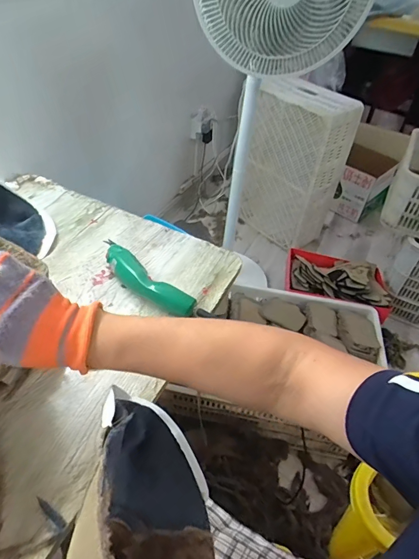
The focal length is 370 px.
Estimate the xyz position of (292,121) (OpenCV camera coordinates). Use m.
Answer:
(0.304, -0.583, 1.379)

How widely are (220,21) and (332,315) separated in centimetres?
82.8

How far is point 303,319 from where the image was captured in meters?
1.150

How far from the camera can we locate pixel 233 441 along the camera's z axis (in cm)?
100.4

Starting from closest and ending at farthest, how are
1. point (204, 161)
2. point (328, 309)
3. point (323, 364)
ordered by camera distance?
1. point (323, 364)
2. point (328, 309)
3. point (204, 161)

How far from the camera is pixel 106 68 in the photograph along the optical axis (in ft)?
4.081

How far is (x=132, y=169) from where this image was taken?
1.542 meters

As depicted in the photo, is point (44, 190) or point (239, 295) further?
point (239, 295)

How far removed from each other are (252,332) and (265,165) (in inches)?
53.79

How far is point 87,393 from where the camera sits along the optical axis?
21.02 inches

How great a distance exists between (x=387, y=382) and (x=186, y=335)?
0.589 feet

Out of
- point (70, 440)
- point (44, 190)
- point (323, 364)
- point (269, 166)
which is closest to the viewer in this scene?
point (323, 364)

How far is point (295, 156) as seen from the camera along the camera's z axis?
1432 mm

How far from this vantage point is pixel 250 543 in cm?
46.1

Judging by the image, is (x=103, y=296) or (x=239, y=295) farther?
(x=239, y=295)

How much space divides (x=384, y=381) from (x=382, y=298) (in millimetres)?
999

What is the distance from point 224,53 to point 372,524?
91.5 centimetres

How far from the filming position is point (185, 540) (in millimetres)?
340

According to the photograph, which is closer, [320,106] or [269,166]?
[320,106]

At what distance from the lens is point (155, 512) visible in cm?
36.1

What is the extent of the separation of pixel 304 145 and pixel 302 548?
1.224m

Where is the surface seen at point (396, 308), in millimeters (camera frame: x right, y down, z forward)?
(694, 107, 1391)

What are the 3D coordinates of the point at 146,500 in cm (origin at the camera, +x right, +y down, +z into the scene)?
(-6.1, 21.3, 36.2)
